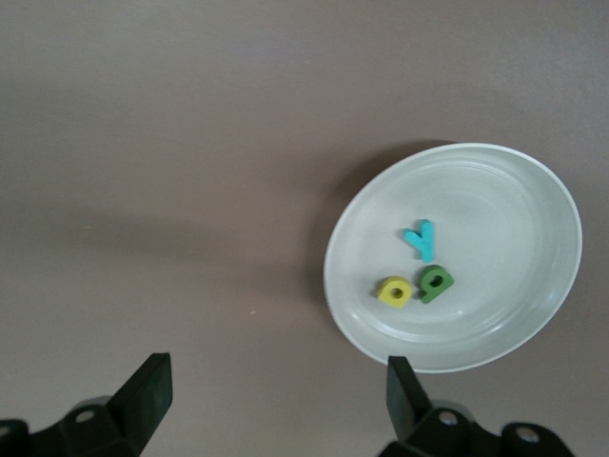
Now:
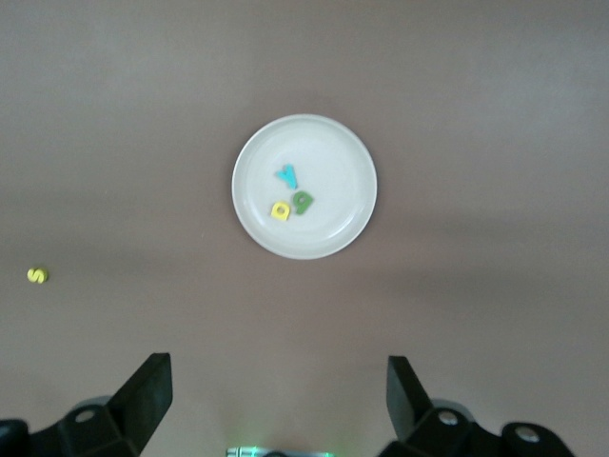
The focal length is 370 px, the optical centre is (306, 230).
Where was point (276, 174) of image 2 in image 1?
[400, 233]
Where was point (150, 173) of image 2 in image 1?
[175, 206]
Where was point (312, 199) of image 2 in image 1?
[453, 281]
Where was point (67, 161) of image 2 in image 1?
[18, 166]
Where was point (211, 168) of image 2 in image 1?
[287, 210]
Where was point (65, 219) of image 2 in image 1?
[12, 264]
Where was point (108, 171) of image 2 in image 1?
[97, 193]
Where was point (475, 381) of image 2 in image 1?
out of view
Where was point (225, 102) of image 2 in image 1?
[336, 95]
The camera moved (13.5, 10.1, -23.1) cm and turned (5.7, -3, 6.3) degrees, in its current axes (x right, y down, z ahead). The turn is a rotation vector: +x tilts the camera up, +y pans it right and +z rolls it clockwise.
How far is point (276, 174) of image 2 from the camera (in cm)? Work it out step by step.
Same point in image 1: (400, 233)
Lens distortion: small
Corrected for the turn = (400, 233) rotated by (-5.7, 3, -6.3) degrees = (423, 259)
Disparity in x = 423 - 276 = 147 px
Pixels from centre = 423 - 306 = 117 px
Depth = (focal length × move right - pixels from centre × move ahead) / disparity = (370 × 13.5 - 117 × (-23.1)) / 147 = (4995 - (-2702.7)) / 147 = 7697.7 / 147 = 52.4 cm
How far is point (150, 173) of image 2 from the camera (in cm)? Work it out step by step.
Same point in image 1: (175, 206)
Lens distortion: small
Corrected for the turn = (175, 206) rotated by (-5.7, 3, -6.3) degrees = (197, 256)
Disparity in y = 256 - 173 = 83 px
Pixels from centre = 256 - 230 = 26 px
Depth = (focal length × move down - pixels from centre × move ahead) / disparity = (370 × 10.1 - 26 × (-23.1)) / 83 = (3737 - (-600.6)) / 83 = 4337.6 / 83 = 52.3 cm
